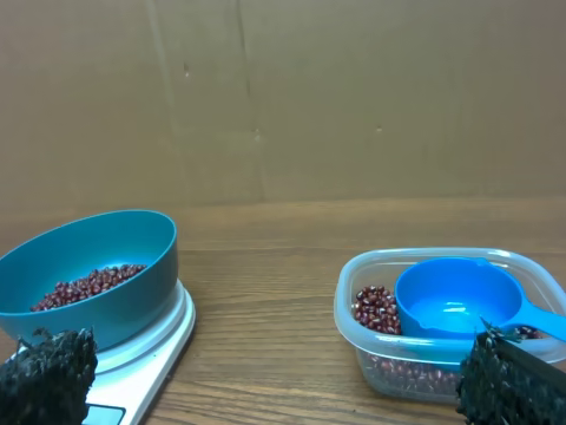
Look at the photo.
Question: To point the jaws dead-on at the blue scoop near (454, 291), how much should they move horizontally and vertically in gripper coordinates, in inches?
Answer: right: 5.5, down: 4.8

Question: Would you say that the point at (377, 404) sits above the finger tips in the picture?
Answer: nope

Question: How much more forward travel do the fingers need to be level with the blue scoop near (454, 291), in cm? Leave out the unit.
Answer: 19.2

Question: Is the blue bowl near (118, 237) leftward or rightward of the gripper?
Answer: left

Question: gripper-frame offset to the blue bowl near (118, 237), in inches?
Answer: left: 7.3, down: 5.1, forward: 11.7

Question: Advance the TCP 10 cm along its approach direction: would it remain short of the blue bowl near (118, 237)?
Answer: yep

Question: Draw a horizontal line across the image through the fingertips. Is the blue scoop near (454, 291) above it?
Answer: yep

